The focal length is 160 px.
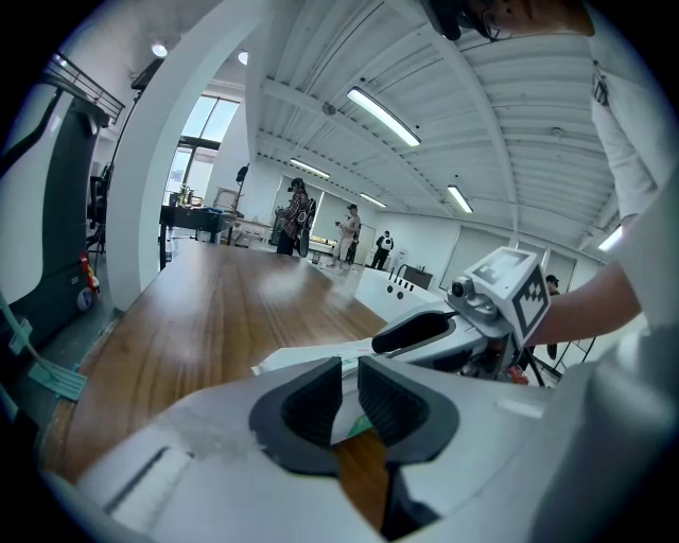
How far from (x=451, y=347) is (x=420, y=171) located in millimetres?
3847

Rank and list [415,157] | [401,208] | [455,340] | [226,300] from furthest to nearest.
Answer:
[401,208] > [415,157] > [226,300] > [455,340]

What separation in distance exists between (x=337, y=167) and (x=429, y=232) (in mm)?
3290

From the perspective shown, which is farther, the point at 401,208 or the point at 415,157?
the point at 401,208

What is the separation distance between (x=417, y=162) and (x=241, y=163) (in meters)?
5.080

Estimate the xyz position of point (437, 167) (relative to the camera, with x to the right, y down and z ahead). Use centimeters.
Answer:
(178.4, -205.2, 245.3)

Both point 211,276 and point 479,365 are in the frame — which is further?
point 211,276

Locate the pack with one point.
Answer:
(300, 354)

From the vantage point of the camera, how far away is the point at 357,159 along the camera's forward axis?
330.3 cm

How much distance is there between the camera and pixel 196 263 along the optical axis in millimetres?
405

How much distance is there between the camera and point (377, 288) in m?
2.464

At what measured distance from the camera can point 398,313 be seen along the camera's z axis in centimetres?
209.9

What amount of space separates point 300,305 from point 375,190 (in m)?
4.974

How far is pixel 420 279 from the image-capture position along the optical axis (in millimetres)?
4583

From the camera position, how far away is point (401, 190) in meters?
4.113

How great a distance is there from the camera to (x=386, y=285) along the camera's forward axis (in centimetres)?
231.7

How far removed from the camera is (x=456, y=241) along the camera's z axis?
13.071 feet

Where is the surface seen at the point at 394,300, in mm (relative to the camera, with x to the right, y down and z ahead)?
(709, 366, 2180)
